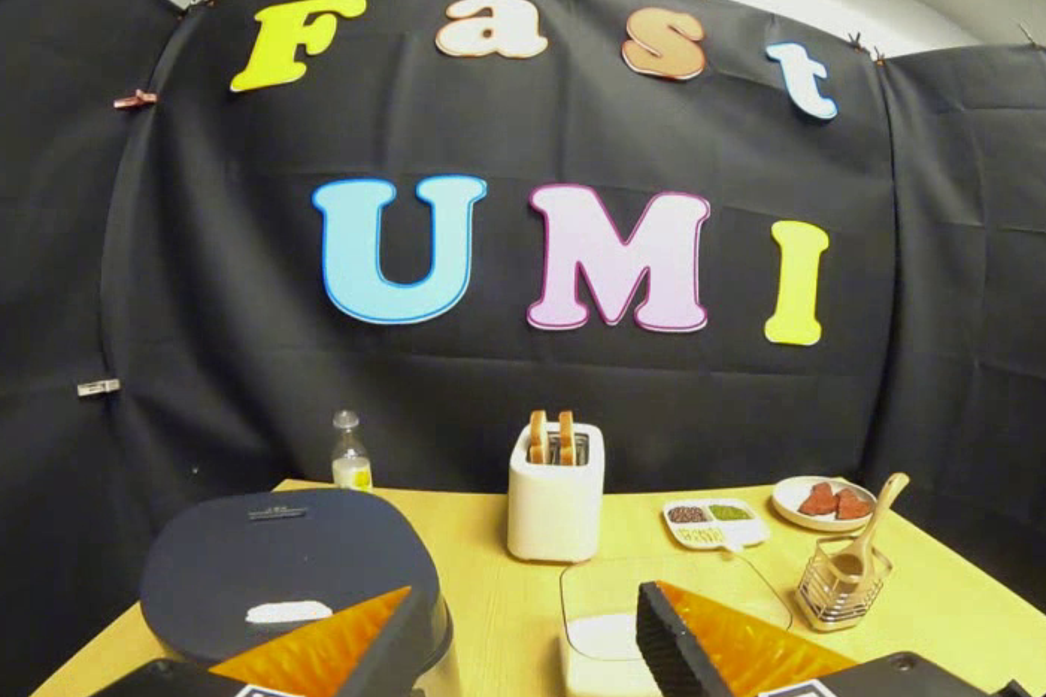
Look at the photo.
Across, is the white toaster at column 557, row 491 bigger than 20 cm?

no

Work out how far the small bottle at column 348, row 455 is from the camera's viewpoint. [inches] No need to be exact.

28 in

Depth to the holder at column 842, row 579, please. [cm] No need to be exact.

35 cm

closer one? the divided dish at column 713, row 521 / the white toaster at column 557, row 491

the white toaster

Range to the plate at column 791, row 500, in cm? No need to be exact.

72 cm

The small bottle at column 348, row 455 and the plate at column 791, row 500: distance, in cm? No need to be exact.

75 cm

